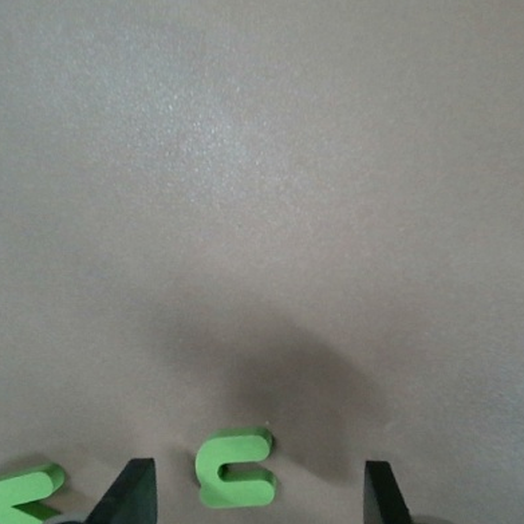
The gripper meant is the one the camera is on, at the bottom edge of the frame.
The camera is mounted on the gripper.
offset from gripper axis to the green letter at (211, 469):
Left 1.5 cm and up 1.0 cm.
